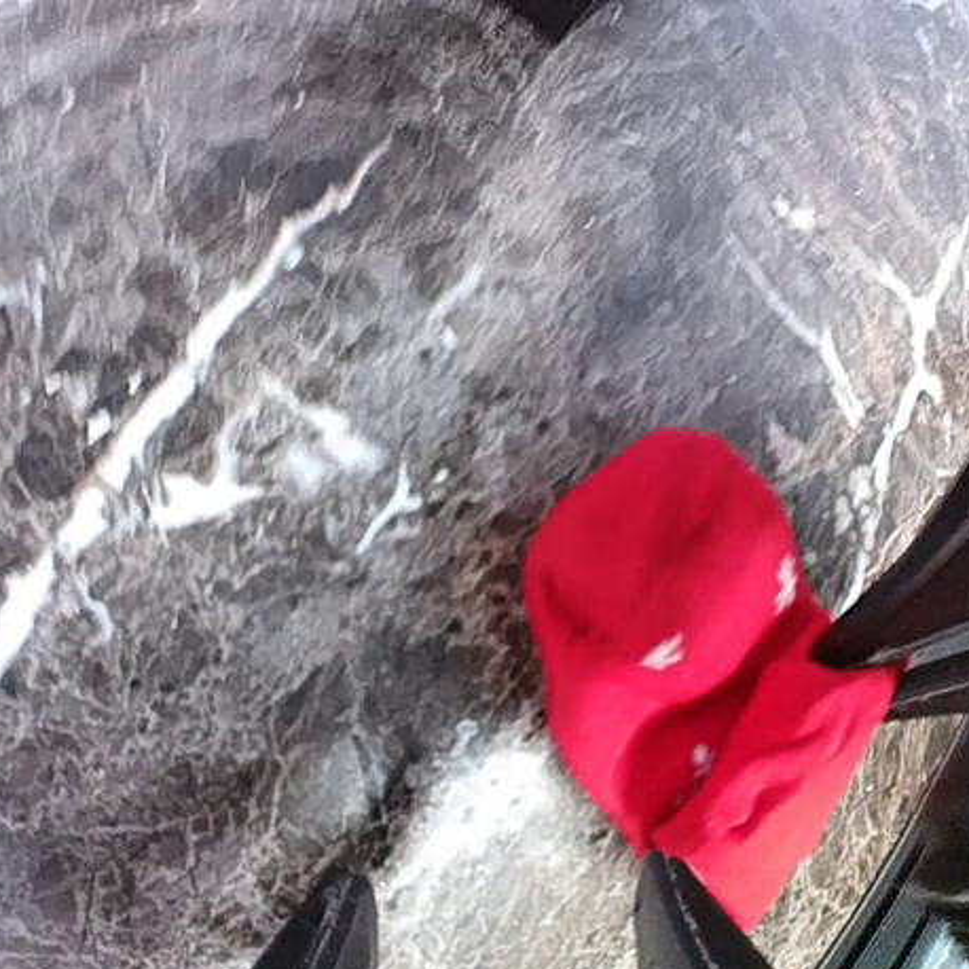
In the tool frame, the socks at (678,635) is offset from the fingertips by 0.034 m right, 0.007 m up and 0.053 m forward.
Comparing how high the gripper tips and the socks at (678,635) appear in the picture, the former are lower.
